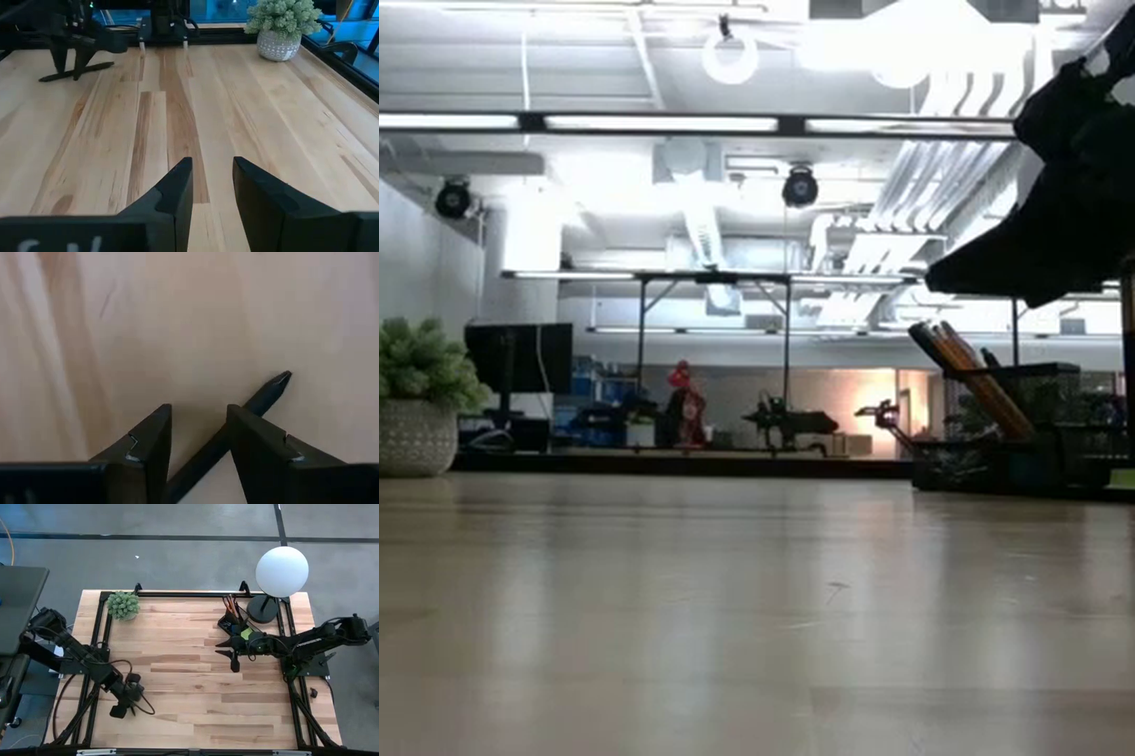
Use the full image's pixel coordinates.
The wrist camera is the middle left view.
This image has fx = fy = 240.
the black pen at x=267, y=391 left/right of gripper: Right
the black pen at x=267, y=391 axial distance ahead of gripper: 14 millimeters
